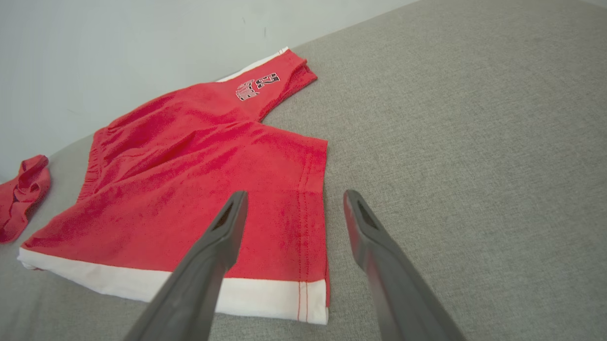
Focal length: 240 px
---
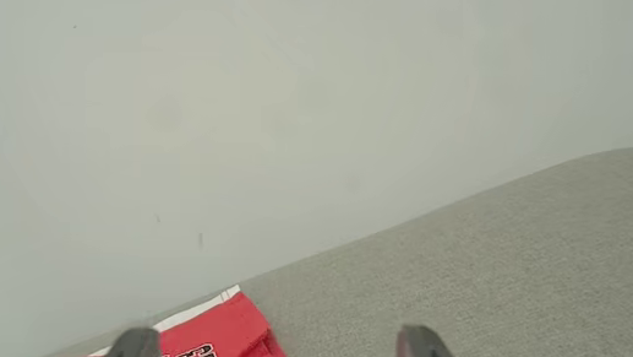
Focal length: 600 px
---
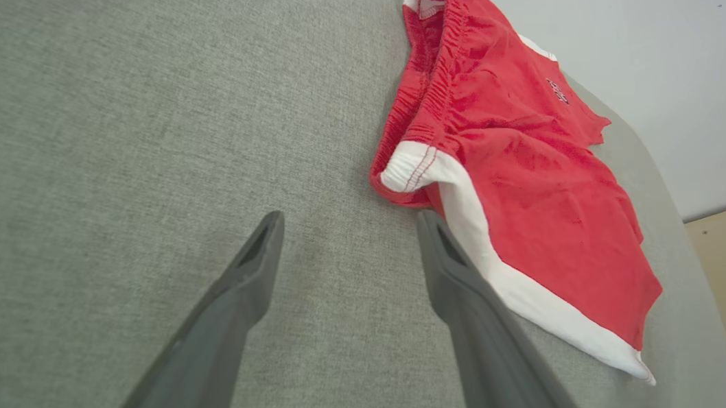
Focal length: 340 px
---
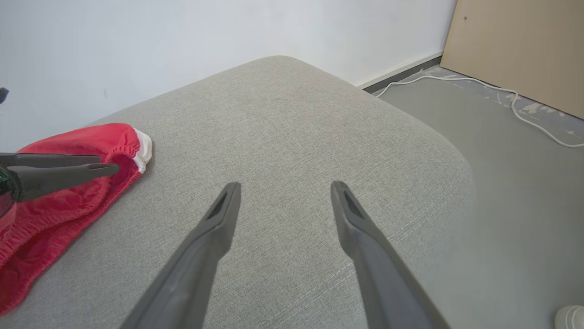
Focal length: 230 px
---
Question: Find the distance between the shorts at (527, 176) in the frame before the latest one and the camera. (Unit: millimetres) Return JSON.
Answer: {"estimate_mm": 225}

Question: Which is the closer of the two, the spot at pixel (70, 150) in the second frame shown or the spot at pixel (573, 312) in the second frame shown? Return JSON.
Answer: {"estimate": "spot at pixel (573, 312) in the second frame shown"}

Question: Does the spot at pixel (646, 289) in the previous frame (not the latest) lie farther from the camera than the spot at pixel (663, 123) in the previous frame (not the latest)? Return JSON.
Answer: {"estimate": false}

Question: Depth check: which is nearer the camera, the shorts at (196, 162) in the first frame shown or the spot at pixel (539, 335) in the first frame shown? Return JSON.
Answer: {"estimate": "spot at pixel (539, 335) in the first frame shown"}

